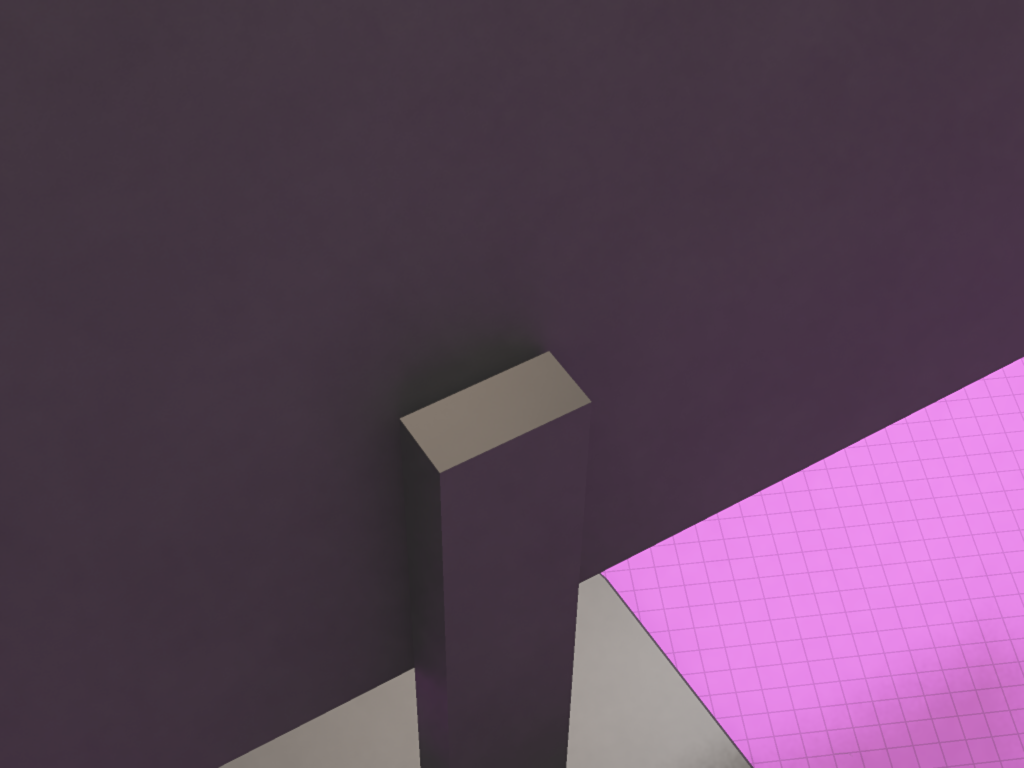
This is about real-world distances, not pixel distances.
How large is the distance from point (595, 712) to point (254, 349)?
1.157 feet

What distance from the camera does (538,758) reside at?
2.333 feet

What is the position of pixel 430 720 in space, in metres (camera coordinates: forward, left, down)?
(0.670, 0.031, 0.128)

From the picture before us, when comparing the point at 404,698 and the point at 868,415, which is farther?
the point at 404,698

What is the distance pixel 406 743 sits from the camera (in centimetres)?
77.8

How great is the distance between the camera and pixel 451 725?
0.651 m

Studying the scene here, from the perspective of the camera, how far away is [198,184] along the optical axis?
1.443 ft

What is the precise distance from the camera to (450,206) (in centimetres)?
49.7

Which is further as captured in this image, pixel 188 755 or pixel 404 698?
pixel 404 698

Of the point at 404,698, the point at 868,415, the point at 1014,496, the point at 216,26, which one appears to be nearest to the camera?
the point at 216,26

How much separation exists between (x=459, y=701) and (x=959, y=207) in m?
0.258

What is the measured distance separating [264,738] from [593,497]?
0.486ft

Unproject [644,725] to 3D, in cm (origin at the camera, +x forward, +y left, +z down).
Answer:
(78.5, -5.9, 15.2)

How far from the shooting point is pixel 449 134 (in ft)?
1.564

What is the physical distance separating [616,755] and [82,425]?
37.3cm

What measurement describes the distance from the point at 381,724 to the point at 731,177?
337mm

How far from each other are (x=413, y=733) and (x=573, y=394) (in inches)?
10.97

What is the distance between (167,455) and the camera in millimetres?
503

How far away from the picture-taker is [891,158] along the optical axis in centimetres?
60.4

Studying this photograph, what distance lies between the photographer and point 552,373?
56.2cm

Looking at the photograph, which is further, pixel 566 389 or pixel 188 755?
pixel 188 755

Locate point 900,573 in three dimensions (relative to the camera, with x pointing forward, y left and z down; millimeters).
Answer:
(852, -188, 92)

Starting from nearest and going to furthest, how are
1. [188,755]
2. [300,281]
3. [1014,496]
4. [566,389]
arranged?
1. [300,281]
2. [566,389]
3. [188,755]
4. [1014,496]
